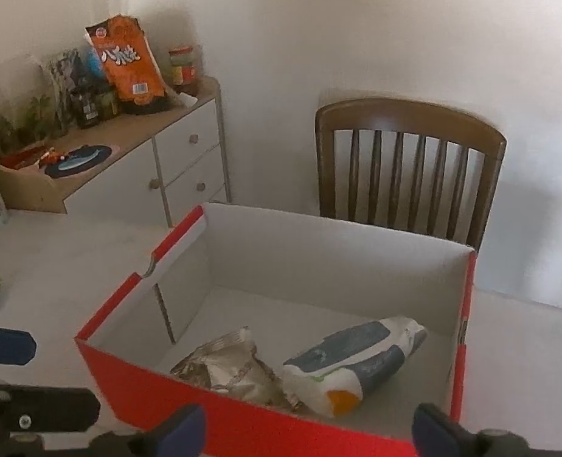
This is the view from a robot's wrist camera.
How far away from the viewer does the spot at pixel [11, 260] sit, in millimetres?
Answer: Close to 618 millimetres.
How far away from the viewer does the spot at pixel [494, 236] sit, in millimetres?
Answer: Close to 1135 millimetres.
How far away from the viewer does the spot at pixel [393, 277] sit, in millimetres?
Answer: Close to 426 millimetres.
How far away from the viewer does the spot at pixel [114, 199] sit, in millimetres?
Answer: Close to 866 millimetres.
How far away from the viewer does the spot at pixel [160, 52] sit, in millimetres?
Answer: Close to 1151 millimetres.
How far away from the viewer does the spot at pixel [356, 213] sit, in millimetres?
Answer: Close to 1210 millimetres.
